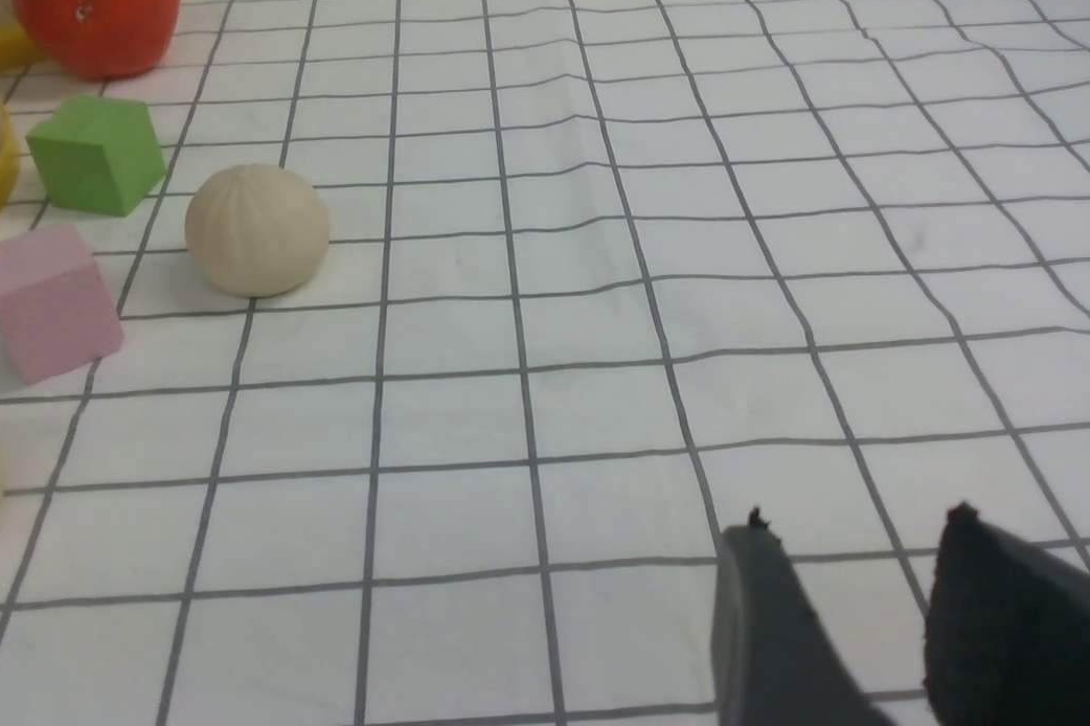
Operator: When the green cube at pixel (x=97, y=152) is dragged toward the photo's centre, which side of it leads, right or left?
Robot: Right
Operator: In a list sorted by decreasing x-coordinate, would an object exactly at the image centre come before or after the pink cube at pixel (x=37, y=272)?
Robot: Before
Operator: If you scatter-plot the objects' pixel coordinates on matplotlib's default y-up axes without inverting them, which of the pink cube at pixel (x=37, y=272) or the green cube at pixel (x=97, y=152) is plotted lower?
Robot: The green cube
